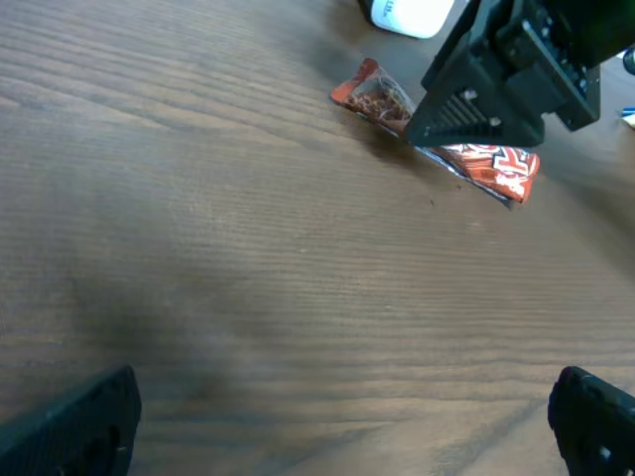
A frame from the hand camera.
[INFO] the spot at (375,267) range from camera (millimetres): 257
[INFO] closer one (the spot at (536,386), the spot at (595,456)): spot at (595,456)
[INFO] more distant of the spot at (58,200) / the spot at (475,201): spot at (475,201)
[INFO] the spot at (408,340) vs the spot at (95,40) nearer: spot at (408,340)
